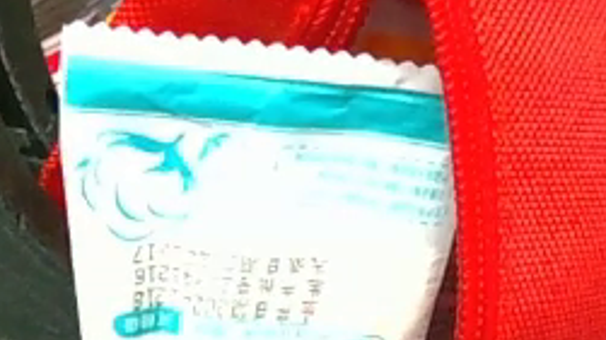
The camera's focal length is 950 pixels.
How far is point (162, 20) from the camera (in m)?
0.129
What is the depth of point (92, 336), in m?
0.141
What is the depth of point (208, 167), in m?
0.128
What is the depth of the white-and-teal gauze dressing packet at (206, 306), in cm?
13.6
